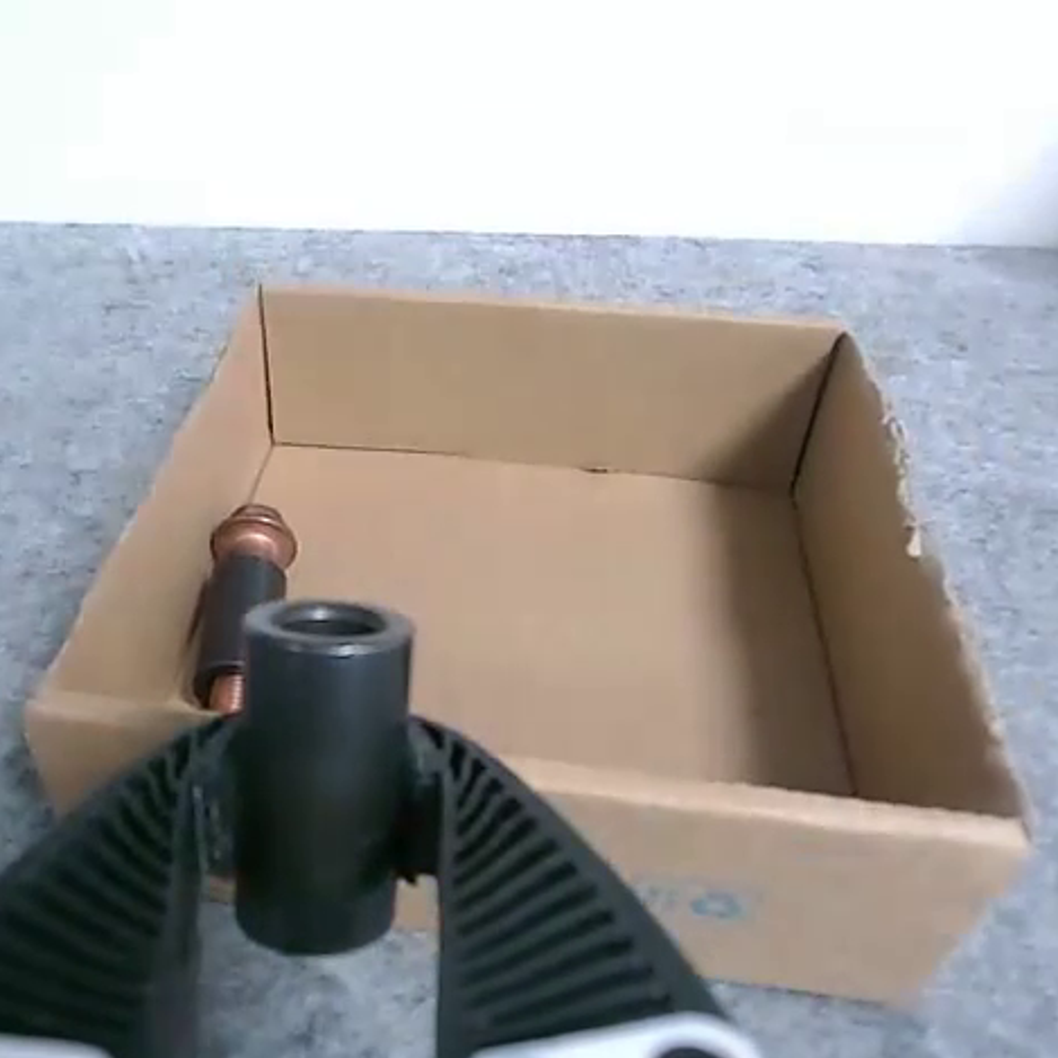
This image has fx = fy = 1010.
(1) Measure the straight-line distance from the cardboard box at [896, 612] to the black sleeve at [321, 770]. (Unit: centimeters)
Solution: Best guess: 13.9 centimeters.
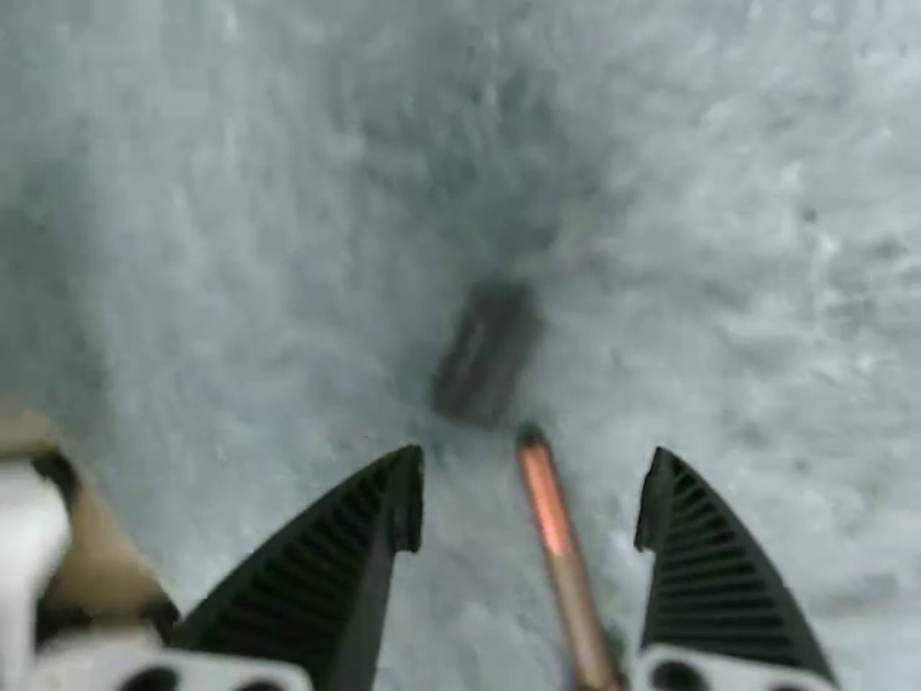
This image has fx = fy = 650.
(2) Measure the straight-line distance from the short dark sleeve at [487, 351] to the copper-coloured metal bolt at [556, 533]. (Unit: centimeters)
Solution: Best guess: 5.2 centimeters.
